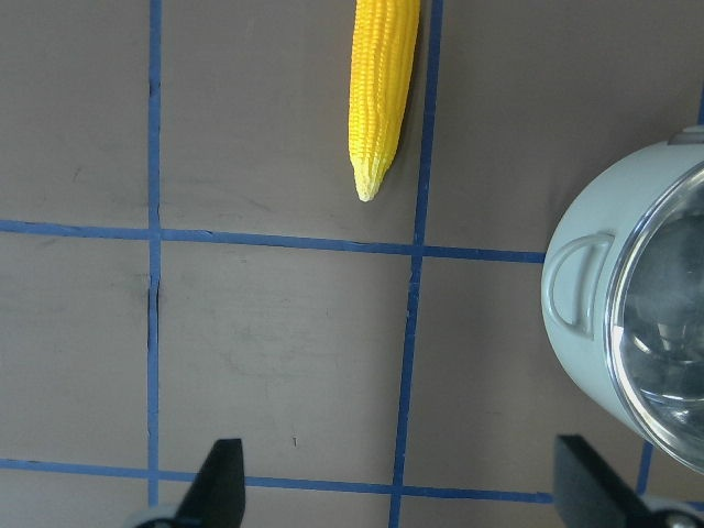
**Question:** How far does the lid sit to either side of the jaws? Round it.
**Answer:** My estimate is 9 inches right.

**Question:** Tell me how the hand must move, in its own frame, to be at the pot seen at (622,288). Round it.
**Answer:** 6 inches right, 1 inch up and 7 inches forward in the hand's frame.

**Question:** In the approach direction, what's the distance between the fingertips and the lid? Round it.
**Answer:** Something like 10 inches.

